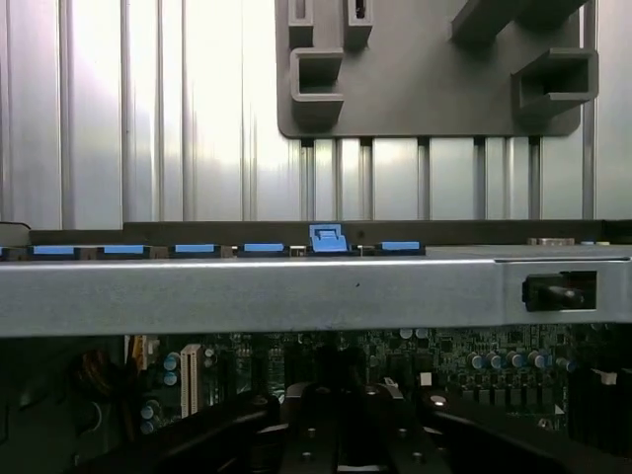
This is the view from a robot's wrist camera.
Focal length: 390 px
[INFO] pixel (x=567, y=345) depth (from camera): 25.3 centimeters.
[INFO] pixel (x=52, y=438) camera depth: 16.9 centimeters.
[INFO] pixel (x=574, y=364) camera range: 24.9 centimeters.
